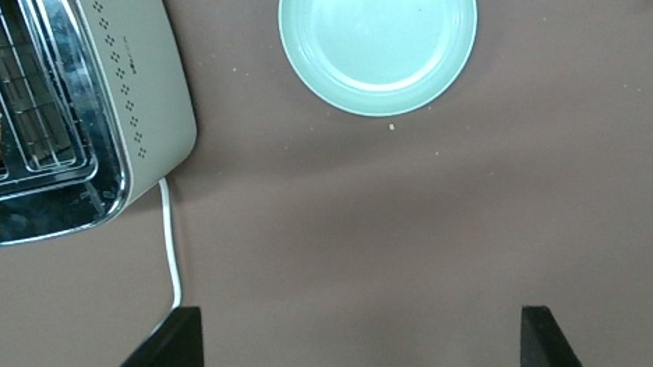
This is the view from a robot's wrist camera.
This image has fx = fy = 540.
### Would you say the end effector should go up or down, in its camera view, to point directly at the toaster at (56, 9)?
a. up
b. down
a.

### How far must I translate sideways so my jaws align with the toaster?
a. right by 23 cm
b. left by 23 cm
b.

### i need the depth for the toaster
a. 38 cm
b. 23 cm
a.

